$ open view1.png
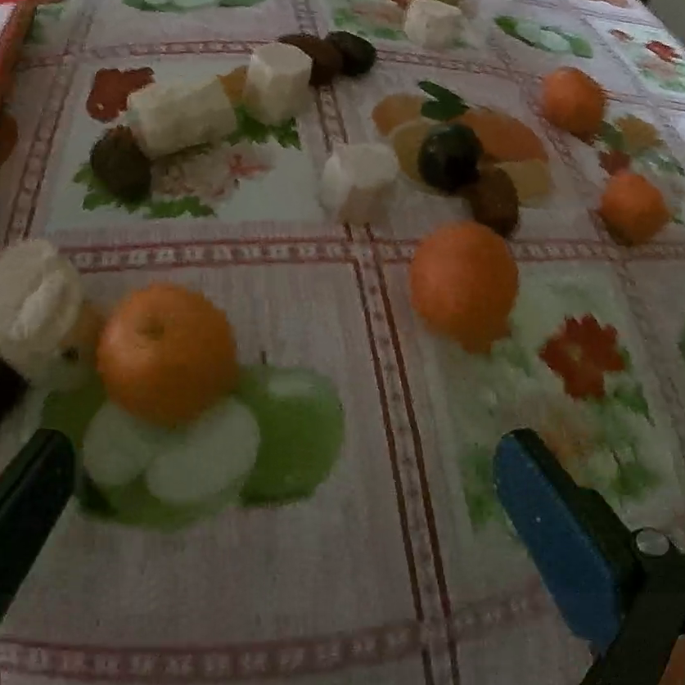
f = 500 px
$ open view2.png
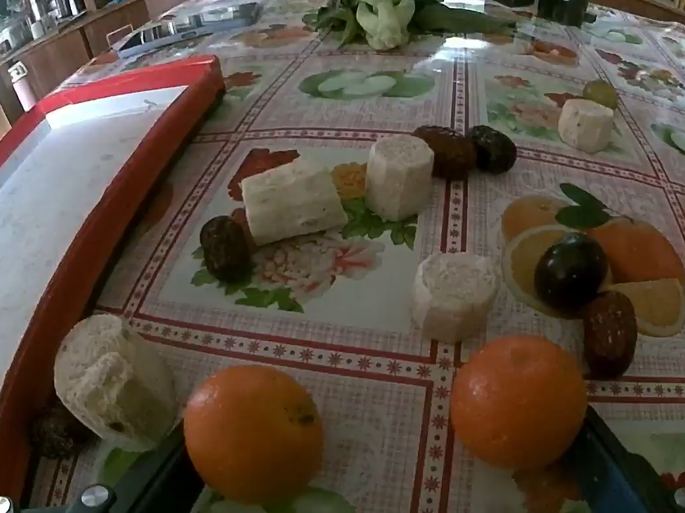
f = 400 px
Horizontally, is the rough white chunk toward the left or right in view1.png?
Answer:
Left.
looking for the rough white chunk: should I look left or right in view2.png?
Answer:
Right.
